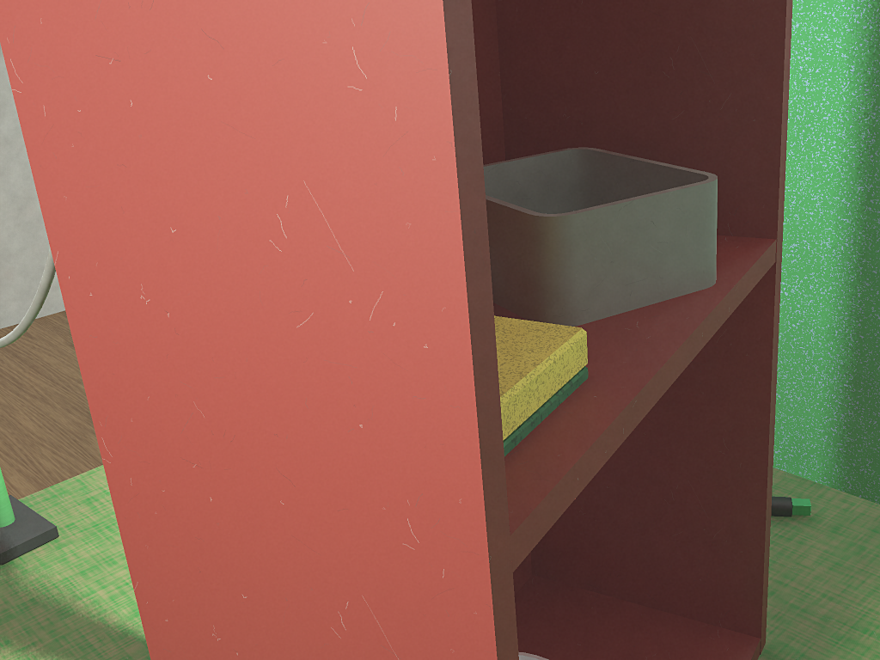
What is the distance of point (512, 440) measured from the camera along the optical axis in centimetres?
37.2

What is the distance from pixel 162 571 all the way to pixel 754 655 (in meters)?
0.460

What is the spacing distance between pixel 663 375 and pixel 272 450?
7.36 inches

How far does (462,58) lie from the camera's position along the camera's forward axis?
0.847 feet

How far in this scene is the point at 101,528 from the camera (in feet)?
3.117

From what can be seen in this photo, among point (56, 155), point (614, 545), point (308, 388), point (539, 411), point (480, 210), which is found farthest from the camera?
point (614, 545)

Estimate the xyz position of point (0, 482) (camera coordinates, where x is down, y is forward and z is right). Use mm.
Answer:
(146, 928, -421)

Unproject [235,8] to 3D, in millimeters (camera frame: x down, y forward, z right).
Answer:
(-94, 283, -59)

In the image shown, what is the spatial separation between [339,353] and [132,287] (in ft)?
0.307

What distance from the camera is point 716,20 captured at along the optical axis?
0.564 metres

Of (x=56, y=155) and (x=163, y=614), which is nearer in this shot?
(x=56, y=155)

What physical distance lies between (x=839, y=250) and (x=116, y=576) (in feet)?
2.598

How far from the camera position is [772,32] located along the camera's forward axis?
55.1 cm

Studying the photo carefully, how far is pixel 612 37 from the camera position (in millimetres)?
600

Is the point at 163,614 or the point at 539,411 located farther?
the point at 163,614

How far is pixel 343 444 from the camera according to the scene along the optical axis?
32.5 centimetres

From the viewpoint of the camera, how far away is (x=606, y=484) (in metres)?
0.724

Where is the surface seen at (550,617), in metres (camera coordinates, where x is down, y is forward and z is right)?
(0.220, 0.743, 0.085)

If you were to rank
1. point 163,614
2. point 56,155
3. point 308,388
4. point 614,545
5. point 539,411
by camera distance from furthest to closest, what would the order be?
point 614,545 → point 163,614 → point 539,411 → point 56,155 → point 308,388

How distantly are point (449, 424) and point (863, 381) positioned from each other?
0.885m

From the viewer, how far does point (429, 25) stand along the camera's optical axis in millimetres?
251

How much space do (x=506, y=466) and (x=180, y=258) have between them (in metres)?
0.140

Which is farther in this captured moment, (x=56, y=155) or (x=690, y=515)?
(x=690, y=515)
